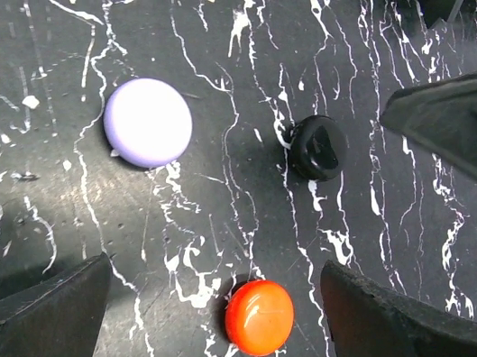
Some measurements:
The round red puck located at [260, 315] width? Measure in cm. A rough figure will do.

5 cm.

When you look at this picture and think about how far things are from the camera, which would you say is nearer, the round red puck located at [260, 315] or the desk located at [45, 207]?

The desk.

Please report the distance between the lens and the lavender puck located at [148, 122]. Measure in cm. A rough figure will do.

19 cm.

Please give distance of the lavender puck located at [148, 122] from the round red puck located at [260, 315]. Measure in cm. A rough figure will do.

14 cm.

